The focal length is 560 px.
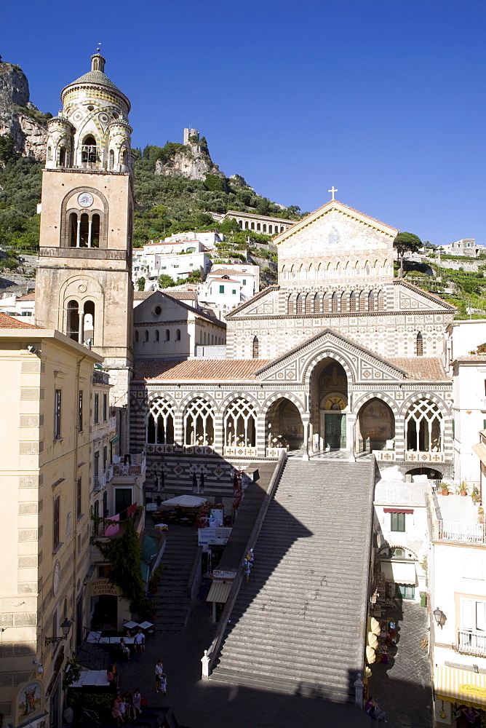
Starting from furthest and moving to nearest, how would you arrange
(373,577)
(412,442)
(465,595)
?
(412,442), (373,577), (465,595)

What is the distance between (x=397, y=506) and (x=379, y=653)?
7.87m

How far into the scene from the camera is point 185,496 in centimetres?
3209

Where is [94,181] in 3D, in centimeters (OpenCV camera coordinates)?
(-944, -1156, 3550)

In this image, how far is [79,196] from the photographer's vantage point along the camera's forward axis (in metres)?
35.4

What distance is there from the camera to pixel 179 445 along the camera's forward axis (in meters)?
35.0

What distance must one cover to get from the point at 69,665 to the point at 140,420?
19313 mm

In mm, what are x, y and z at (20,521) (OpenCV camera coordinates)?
(-5366, 3790, 13469)

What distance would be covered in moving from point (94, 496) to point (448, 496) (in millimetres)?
15141

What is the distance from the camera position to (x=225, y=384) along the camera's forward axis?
113 ft

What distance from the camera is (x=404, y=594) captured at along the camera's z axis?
85.3 feet

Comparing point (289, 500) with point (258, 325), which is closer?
point (289, 500)

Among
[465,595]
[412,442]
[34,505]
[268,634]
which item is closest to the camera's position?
[34,505]

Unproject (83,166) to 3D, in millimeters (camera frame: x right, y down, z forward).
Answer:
(-10245, -12672, 35906)

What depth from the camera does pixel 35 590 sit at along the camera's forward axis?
13.4 m

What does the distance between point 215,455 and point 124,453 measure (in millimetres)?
5845

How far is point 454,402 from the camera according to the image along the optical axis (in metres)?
29.3

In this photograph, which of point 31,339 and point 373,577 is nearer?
point 31,339

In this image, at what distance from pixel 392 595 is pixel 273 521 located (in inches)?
249

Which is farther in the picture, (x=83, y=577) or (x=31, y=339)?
(x=83, y=577)

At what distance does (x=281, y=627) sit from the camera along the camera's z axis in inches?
810

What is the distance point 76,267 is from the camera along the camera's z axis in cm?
3494

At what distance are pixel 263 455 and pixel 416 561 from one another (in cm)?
1070
